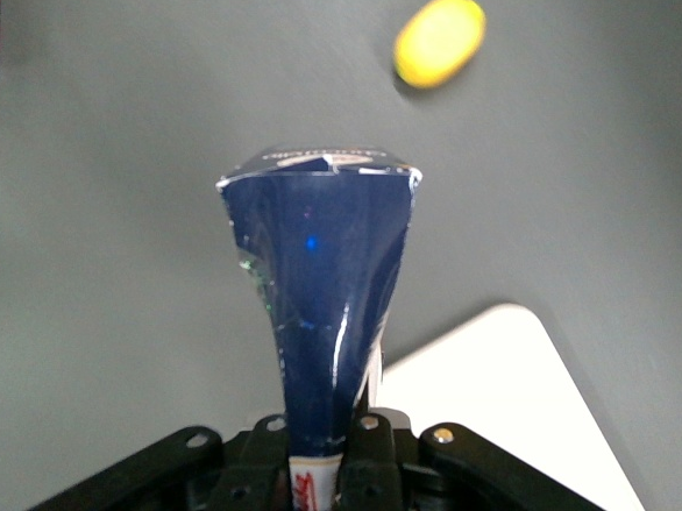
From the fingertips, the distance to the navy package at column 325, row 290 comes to 70 millimeters.
